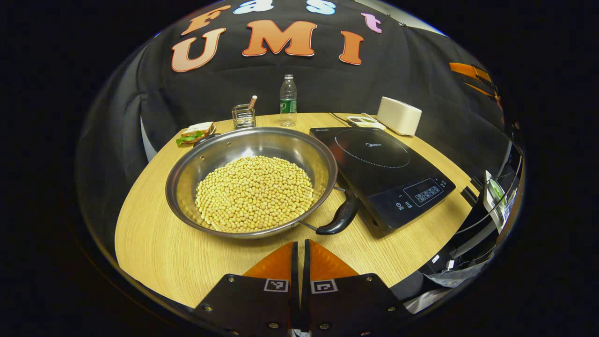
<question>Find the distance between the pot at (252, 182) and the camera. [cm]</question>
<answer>25.8 cm</answer>
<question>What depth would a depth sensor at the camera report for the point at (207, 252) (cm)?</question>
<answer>15.5 cm</answer>
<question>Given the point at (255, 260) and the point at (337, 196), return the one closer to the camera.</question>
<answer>the point at (255, 260)</answer>
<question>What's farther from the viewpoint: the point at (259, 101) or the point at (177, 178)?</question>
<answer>the point at (259, 101)</answer>
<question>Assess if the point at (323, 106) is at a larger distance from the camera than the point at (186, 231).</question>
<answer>yes</answer>
